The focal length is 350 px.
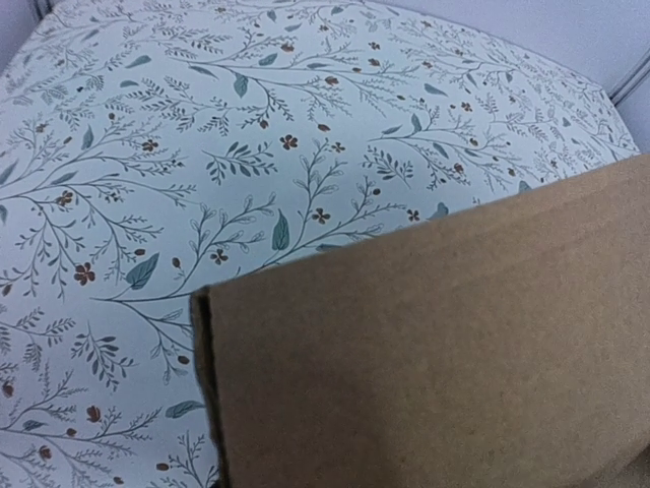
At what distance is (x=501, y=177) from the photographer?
34.5 centimetres

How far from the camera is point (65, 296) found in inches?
8.33

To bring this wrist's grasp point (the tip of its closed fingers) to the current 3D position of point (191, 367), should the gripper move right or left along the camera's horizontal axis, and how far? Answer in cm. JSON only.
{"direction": "left", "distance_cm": 8.9}

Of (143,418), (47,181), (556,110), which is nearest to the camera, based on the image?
(143,418)

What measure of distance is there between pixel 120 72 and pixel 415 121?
0.33m

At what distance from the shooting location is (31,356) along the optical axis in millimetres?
187

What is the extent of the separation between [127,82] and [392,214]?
1.003ft

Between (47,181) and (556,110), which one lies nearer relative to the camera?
(47,181)

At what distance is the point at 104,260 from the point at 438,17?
1.942 ft

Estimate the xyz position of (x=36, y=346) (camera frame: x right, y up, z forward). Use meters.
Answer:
(-0.214, -0.080, 0.190)

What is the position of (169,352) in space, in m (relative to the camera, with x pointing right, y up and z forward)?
(-0.105, -0.078, 0.215)

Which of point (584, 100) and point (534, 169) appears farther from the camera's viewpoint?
point (584, 100)

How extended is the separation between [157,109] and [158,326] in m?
0.21

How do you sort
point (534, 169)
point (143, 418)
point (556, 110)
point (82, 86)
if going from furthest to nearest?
point (556, 110) > point (534, 169) > point (82, 86) > point (143, 418)

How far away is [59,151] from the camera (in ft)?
0.85

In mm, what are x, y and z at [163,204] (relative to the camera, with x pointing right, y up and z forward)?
(-127, 27, 258)

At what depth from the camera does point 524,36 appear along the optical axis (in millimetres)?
501

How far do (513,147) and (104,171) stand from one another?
444mm

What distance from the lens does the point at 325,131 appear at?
1.048 feet

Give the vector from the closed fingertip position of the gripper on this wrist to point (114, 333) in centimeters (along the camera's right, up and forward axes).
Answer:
(-14.8, -1.5, 11.8)

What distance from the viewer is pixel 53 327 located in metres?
0.20

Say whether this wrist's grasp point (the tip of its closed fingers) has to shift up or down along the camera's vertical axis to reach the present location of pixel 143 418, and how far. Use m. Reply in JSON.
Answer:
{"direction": "down", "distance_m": 0.068}

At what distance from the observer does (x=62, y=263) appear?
22.1 cm

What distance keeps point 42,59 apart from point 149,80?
0.19 m

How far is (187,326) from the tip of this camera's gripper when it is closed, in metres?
0.16

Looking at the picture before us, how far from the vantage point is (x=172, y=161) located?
0.906ft

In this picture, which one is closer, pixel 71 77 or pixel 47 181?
pixel 47 181
